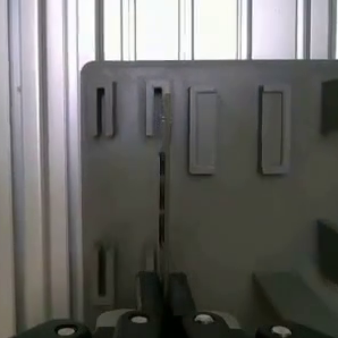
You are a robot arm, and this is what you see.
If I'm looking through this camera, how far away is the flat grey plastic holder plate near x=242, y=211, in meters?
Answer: 0.310 m
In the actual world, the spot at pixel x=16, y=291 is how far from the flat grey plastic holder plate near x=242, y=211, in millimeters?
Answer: 170 mm
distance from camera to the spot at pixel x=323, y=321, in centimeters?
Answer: 22.9 cm
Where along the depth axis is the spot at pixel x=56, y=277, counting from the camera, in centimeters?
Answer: 31.6 cm
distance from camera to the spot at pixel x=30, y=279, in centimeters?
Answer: 31.6 cm
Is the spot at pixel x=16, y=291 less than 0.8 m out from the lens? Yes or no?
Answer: yes
